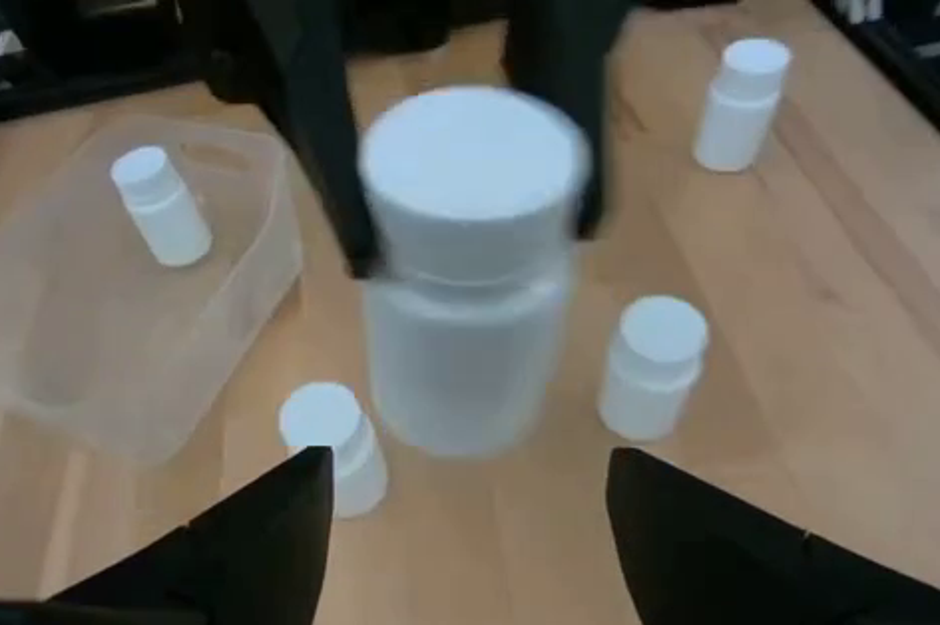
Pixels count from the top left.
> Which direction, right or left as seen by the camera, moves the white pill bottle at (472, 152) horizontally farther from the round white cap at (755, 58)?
Left
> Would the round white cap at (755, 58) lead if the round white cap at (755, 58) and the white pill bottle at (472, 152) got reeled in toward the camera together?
No
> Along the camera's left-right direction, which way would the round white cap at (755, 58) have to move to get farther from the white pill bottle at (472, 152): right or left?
Right
